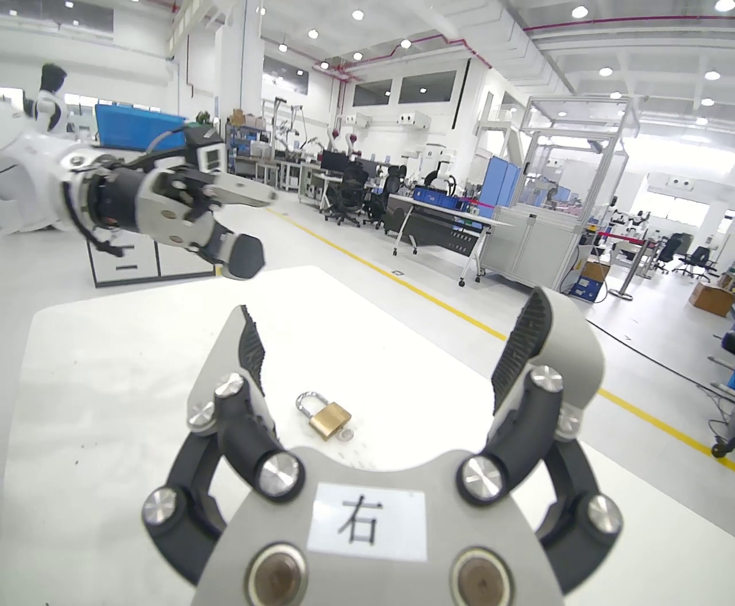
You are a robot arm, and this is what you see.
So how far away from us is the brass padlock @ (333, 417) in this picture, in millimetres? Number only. 354
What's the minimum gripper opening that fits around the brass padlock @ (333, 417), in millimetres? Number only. 37
